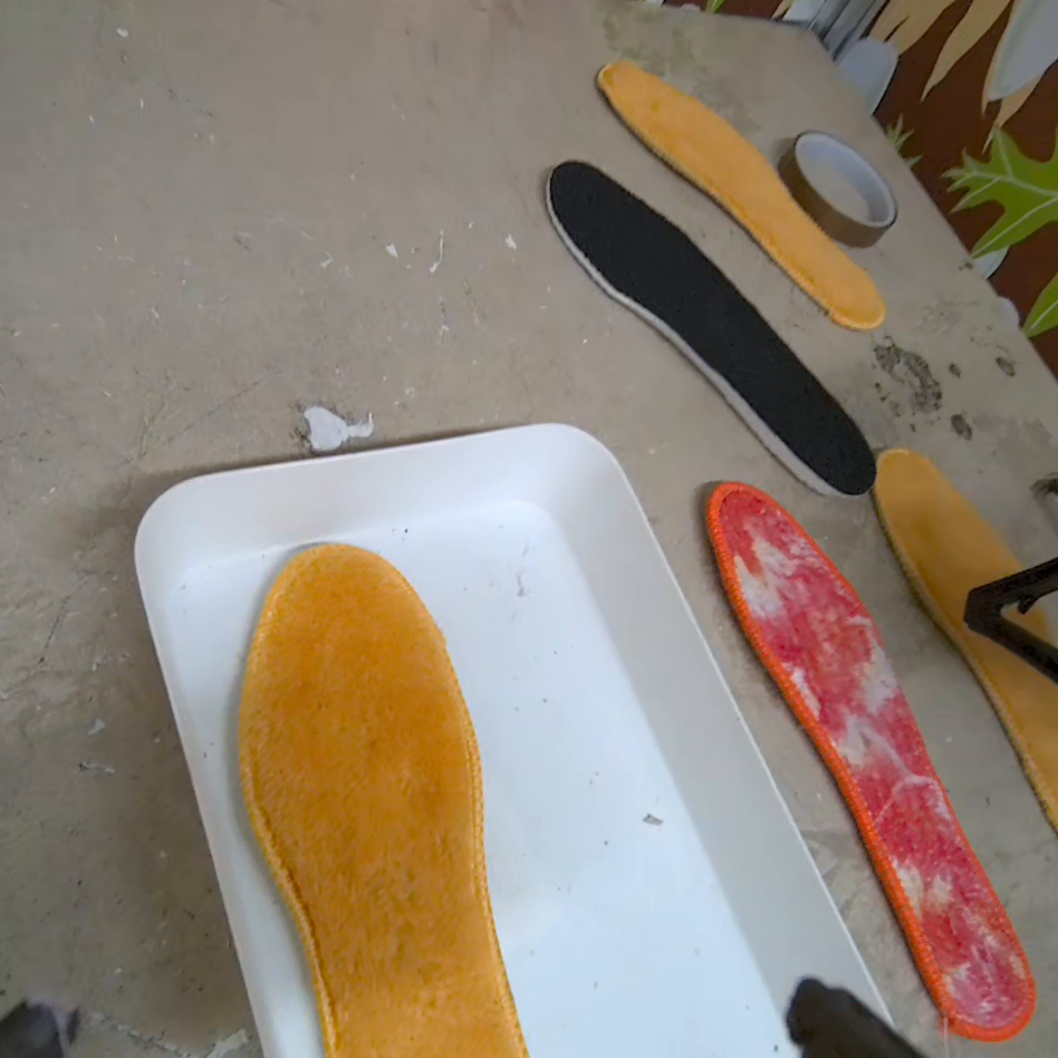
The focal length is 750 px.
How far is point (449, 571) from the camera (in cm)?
30.0
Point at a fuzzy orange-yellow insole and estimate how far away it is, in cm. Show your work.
Location: (361, 778)
Edge pixels: (305, 947), (491, 911)
Span in the image = √((491 − 305)² + (947 − 911)²) = 189 px
True span ≈ 5.9 cm
Distance from the camera = focal length × true span / span in the image = 750 × 5.9 / 189 = 23.4 cm
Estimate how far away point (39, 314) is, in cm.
28.9
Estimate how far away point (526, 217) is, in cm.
41.2
